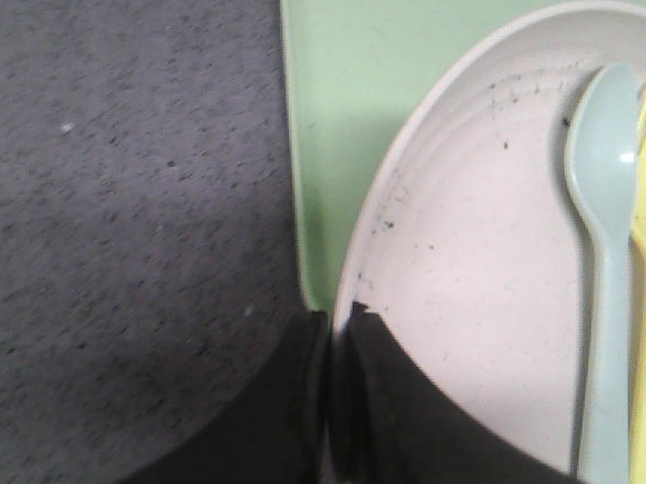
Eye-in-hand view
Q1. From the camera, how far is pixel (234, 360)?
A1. Around 0.247 metres.

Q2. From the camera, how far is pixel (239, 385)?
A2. Around 0.244 metres.

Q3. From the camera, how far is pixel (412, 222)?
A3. Around 0.151 metres.

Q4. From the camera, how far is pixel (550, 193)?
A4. Around 0.181 metres.

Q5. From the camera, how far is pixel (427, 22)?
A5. Around 0.335 metres.

